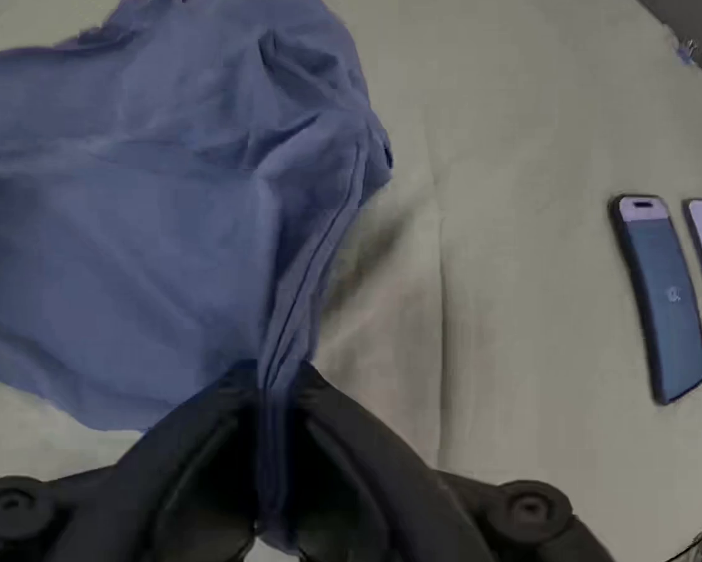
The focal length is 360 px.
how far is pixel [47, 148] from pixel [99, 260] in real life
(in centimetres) 11.2
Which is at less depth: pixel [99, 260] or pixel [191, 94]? pixel [99, 260]
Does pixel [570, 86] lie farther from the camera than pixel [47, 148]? Yes.
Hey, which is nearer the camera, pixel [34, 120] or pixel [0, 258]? pixel [0, 258]
